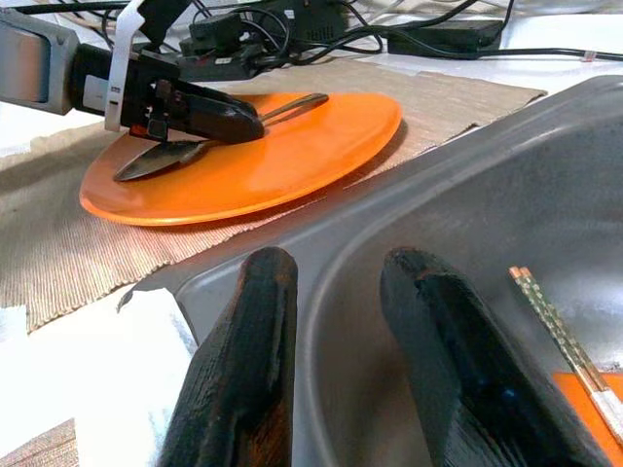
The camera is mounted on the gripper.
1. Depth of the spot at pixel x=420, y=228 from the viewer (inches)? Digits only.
9.2
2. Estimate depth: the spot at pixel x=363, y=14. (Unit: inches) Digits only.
25.5
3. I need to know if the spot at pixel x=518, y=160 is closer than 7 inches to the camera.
nope
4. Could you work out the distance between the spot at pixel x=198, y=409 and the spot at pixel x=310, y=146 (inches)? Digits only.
9.7
